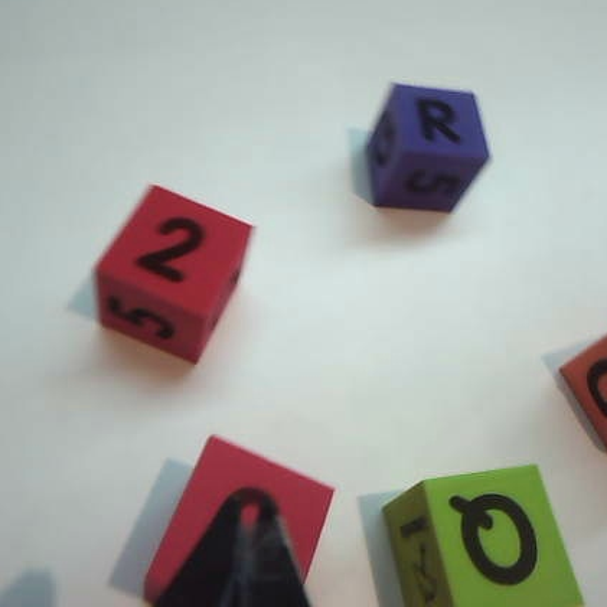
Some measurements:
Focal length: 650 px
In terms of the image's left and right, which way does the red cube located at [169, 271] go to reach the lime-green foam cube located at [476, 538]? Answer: right
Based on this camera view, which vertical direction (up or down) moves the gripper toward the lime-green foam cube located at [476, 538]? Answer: down
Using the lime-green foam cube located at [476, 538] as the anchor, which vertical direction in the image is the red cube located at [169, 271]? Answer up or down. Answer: up
